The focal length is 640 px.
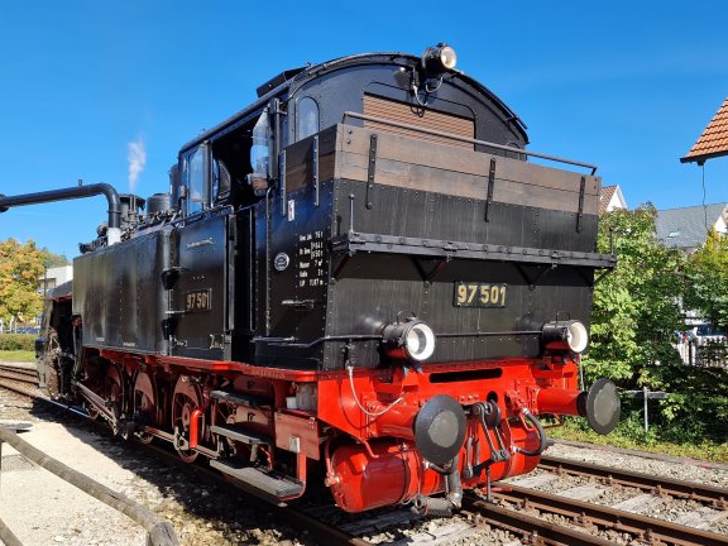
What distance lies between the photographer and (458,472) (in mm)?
4642

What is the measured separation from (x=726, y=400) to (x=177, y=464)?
757 centimetres

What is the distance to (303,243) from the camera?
15.3ft

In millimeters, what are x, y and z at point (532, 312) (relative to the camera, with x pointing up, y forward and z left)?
(-352, 5700, -1497)

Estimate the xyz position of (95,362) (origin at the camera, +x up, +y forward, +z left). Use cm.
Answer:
(-134, 978, 406)

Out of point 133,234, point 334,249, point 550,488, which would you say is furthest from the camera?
point 133,234

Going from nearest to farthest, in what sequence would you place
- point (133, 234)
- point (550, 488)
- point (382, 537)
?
point (382, 537) < point (550, 488) < point (133, 234)

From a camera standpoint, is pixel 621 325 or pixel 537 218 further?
pixel 621 325

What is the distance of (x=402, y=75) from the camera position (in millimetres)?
5579

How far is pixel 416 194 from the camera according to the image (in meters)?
4.74

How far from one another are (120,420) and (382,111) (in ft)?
17.3

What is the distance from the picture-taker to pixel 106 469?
7.78m

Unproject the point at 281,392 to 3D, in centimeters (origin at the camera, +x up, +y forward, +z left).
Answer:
(-92, 500, 64)

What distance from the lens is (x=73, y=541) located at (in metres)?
5.45

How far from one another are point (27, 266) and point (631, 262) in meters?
39.2

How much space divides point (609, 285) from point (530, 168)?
19.2ft

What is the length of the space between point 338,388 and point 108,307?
4678mm

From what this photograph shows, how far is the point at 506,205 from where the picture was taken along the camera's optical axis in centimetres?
526

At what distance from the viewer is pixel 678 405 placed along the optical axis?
9.75 metres

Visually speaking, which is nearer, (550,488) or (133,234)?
(550,488)

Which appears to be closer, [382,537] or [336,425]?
[336,425]

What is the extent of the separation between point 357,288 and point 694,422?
7418 millimetres

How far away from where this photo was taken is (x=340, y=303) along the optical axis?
4.45 m
